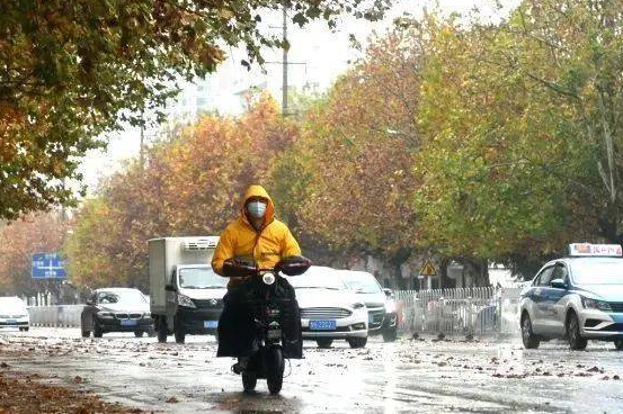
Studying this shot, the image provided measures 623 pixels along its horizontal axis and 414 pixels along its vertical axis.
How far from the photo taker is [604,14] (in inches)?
2192

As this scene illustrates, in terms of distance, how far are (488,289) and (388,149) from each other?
23.4 meters

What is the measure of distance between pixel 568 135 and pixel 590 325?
2554 centimetres

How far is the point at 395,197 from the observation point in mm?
74987

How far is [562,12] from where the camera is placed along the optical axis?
55676mm

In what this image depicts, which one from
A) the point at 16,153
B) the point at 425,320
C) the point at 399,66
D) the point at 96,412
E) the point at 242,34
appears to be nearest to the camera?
the point at 96,412

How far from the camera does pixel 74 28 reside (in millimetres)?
22349

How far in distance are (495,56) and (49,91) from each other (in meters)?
27.6

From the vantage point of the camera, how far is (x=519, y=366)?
2493 cm

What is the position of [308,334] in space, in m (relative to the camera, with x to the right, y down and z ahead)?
(-0.07, 2.53, 37.96)

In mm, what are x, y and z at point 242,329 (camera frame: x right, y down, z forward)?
(-621, 1105, 17336)

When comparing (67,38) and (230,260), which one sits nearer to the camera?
(230,260)

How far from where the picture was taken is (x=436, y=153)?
215 ft

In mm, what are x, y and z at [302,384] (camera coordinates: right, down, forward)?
(-92, 1809, 19551)

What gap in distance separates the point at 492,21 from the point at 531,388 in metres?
41.7

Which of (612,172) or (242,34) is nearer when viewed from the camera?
(242,34)

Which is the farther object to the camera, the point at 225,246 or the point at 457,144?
the point at 457,144

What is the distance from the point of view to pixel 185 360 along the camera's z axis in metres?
28.9

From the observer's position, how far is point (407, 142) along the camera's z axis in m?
76.5

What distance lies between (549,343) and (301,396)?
24020 mm

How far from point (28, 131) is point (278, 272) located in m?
21.2

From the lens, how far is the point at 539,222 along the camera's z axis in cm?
5966

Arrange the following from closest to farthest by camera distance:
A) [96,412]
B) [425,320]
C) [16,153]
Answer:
[96,412], [16,153], [425,320]
